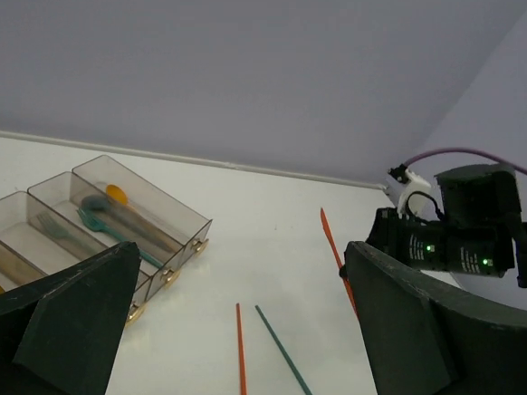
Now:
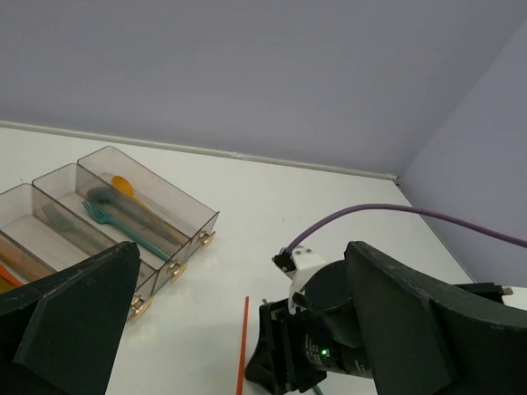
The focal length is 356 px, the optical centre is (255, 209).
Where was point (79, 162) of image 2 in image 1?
[74, 171]
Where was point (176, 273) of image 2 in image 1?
[169, 279]
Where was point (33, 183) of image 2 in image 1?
[28, 191]
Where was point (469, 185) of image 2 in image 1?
hidden
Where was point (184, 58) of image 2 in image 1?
[178, 70]
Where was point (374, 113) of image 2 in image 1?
[364, 124]
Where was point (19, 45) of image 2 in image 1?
[16, 57]
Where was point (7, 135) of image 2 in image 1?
[3, 144]
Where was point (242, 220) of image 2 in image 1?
[235, 228]
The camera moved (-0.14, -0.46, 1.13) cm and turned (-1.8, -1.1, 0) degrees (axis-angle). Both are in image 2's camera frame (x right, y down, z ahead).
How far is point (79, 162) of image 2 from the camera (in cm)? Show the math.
Match in image 1: (74, 171)
Lens distortion: small
With the camera's turn undone = (74, 171) rotated by (1.8, 1.1, 0) degrees = (82, 160)
Shift in x = 82 - 79 = 3 px, too small to triangulate
Estimated depth ~ 55.0 cm
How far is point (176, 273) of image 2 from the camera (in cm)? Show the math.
Match in image 1: (169, 279)
Lens distortion: small
With the camera's turn undone = (169, 279) rotated by (1.8, 1.1, 0) degrees = (177, 267)
Shift in y = 267 - 273 = -6 px, too small to triangulate
Estimated depth ~ 48.9 cm
